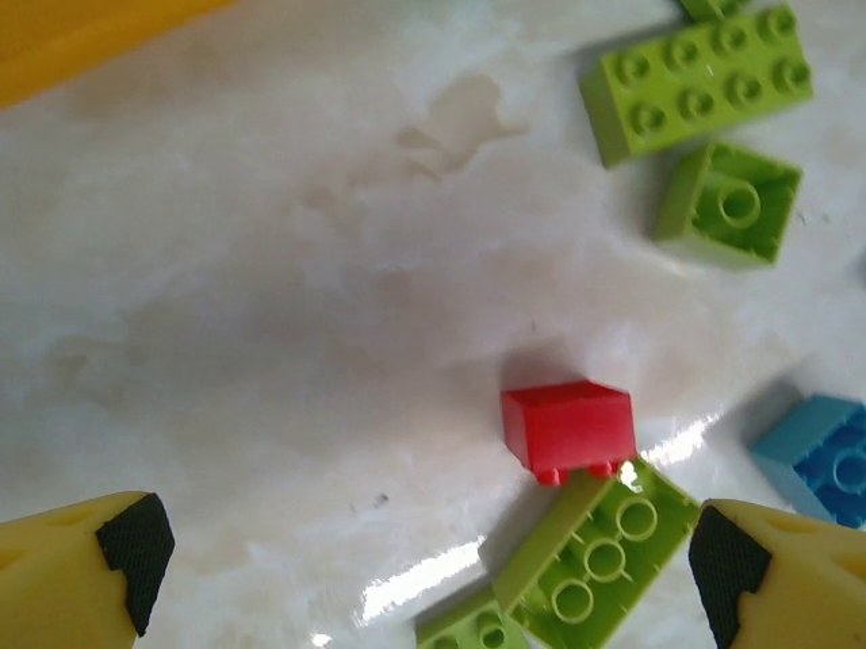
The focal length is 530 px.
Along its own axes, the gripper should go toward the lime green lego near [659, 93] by 7 cm to the right and 7 cm up.
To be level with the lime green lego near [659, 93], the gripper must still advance 11 cm.
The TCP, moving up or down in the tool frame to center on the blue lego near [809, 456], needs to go 4 cm down.
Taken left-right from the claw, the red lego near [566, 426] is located 4 cm to the right.
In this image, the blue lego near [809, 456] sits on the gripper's right.
